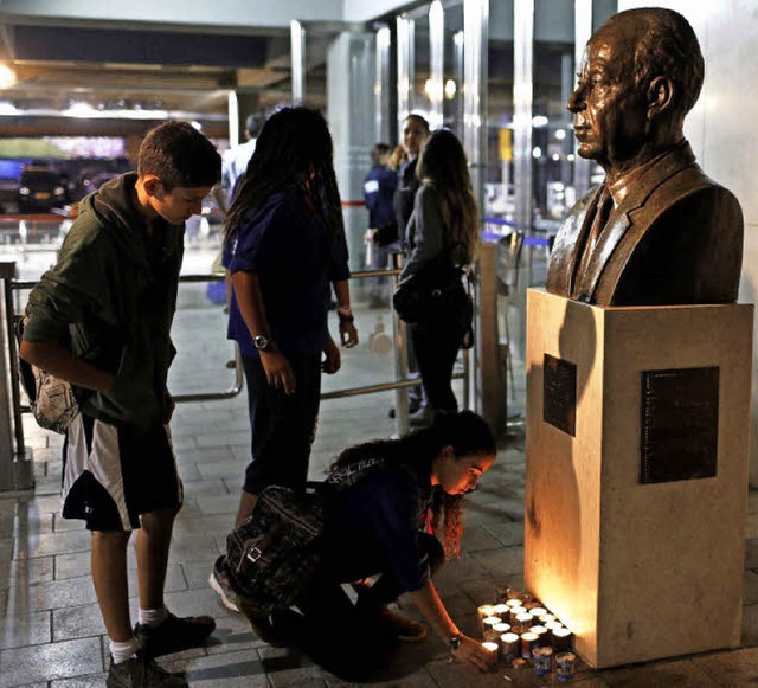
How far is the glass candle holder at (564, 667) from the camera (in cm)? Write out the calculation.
Edge pixels: (566, 653), (566, 681)
Physical size: about 8.6 cm
Size in the image = 681 - 653 = 28 px
Focal length: about 990 px
Distance from the camera = focal length * physical size / size in the image = 990 * 8.6 / 28 = 304.1 cm
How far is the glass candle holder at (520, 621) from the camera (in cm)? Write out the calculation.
Edge pixels: (523, 609), (523, 632)
Physical size: about 7.6 cm
Size in the image = 632 - 609 = 23 px
Distance from the camera = focal length * physical size / size in the image = 990 * 7.6 / 23 = 327.1 cm
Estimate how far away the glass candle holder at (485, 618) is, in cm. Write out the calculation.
Edge pixels: (485, 604), (487, 630)
Physical size: about 8.8 cm
Size in the image = sqrt((487 - 485)^2 + (630 - 604)^2) = 26 px
Distance from the camera = focal length * physical size / size in the image = 990 * 8.8 / 26 = 335.1 cm
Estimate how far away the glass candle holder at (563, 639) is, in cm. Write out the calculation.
Edge pixels: (562, 626), (562, 652)
Physical size: about 8.4 cm
Size in the image = 652 - 626 = 26 px
Distance from the camera = focal length * physical size / size in the image = 990 * 8.4 / 26 = 319.8 cm
